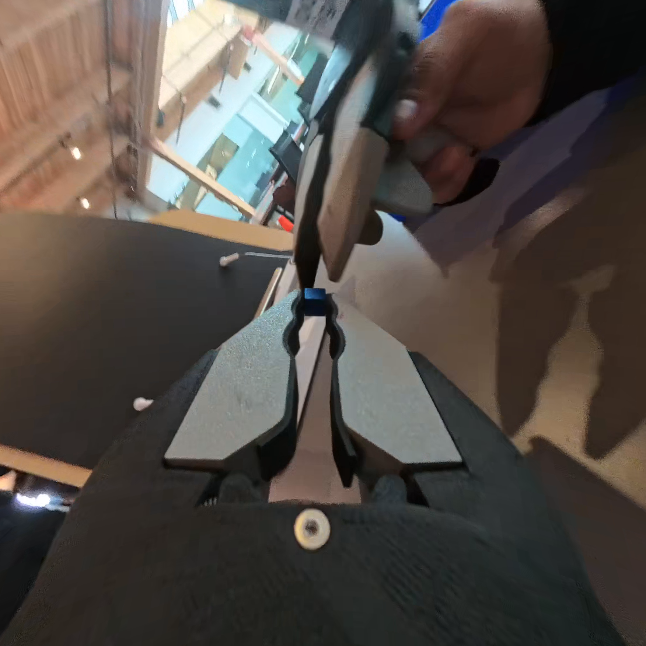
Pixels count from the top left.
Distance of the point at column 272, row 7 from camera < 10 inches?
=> Yes
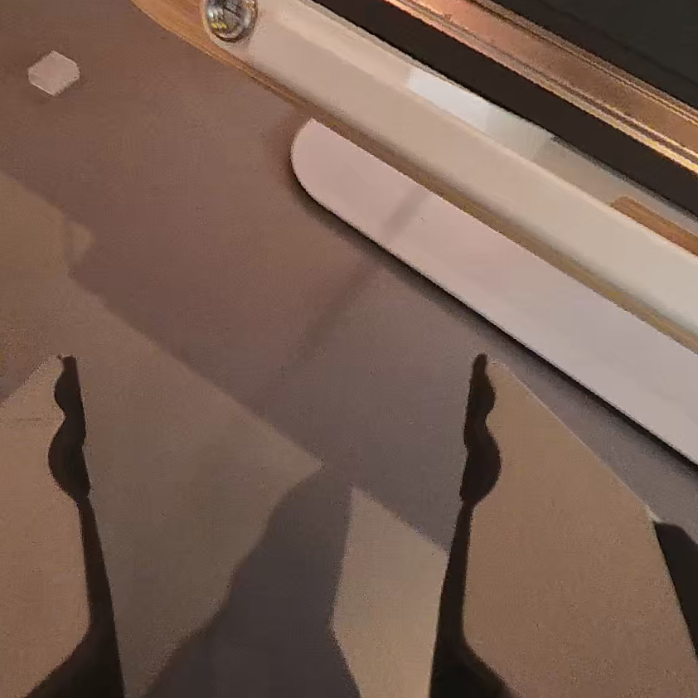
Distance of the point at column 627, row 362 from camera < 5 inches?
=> No
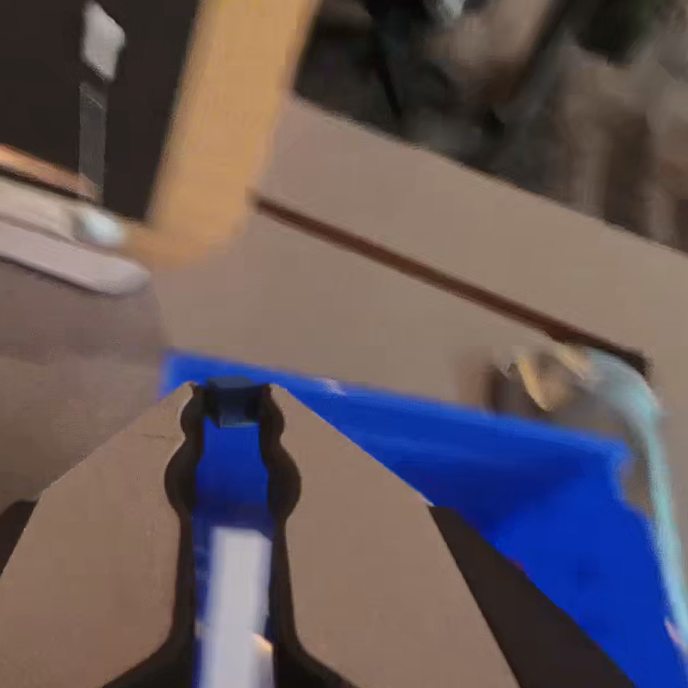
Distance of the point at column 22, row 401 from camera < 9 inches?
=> No
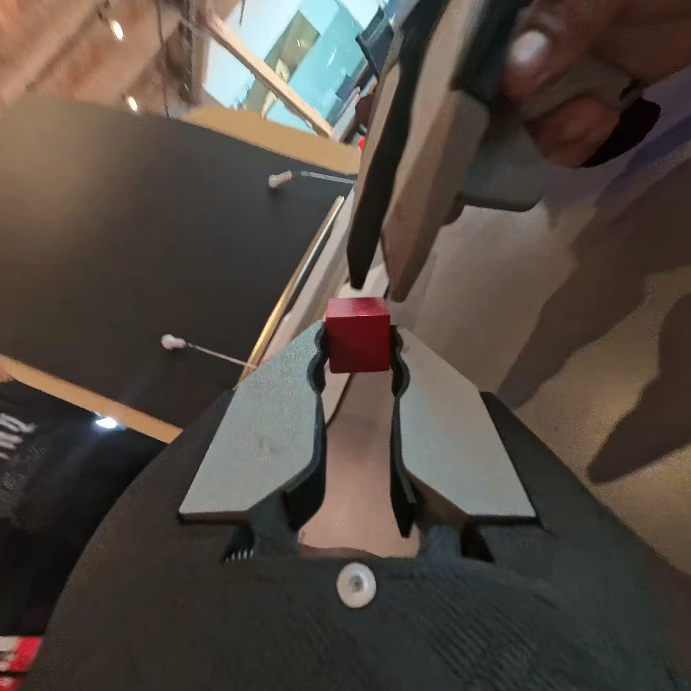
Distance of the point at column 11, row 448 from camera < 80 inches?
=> Yes
